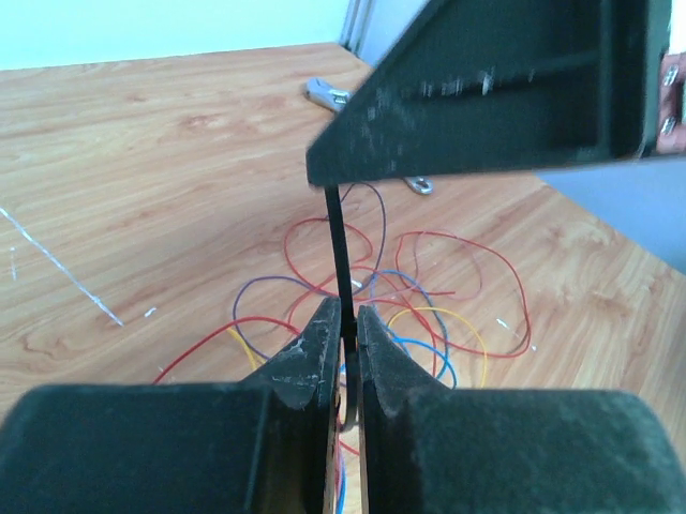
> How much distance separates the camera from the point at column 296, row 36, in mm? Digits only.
698
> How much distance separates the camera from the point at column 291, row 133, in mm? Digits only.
496
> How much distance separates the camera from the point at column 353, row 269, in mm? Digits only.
370
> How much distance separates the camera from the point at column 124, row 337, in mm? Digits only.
271
